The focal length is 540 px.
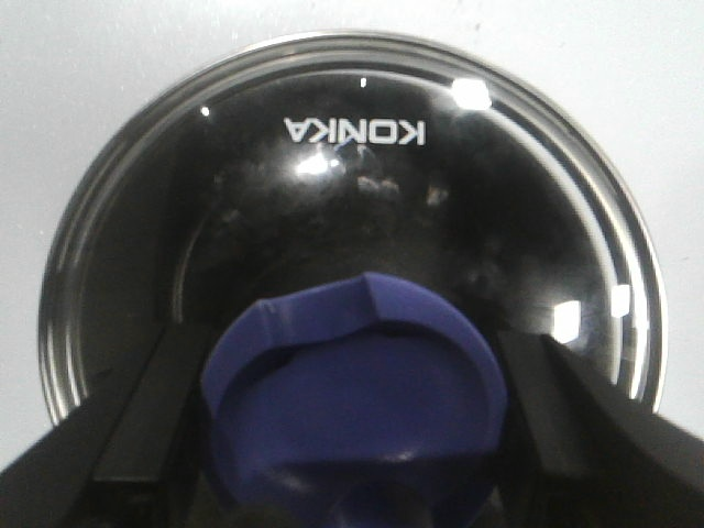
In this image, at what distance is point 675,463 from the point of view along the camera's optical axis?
0.230 feet

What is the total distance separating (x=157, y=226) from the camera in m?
0.156

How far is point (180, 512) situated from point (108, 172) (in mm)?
101

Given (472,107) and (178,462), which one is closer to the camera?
(178,462)

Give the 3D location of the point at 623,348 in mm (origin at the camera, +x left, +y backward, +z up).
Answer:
(-79, -159, -32)

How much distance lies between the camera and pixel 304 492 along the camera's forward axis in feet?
0.291

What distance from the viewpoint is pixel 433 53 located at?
0.155 meters

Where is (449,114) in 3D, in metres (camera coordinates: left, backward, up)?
(-0.027, -0.154, 0.035)

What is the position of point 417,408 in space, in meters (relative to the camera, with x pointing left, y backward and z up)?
(-0.011, -0.091, -0.028)

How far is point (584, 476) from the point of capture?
79mm

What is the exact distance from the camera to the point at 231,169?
0.506ft

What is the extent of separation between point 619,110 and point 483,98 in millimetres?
120

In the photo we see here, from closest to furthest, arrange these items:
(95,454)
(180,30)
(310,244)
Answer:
1. (95,454)
2. (310,244)
3. (180,30)

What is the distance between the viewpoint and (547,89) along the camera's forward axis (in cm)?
23.9

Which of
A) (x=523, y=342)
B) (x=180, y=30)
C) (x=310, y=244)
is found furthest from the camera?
(x=180, y=30)

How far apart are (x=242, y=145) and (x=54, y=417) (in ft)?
0.311

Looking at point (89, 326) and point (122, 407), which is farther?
point (89, 326)

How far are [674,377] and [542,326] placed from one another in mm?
134

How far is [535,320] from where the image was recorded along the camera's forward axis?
15.8 centimetres

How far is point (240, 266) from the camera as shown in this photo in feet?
0.508

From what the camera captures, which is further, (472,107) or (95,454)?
(472,107)

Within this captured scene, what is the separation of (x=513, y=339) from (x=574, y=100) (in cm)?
17.0

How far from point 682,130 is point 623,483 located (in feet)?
0.706
